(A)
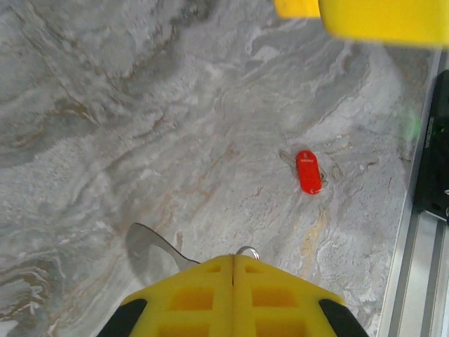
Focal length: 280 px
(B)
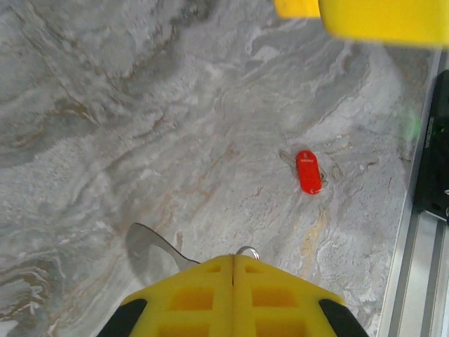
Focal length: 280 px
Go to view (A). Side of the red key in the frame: right.
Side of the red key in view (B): right.
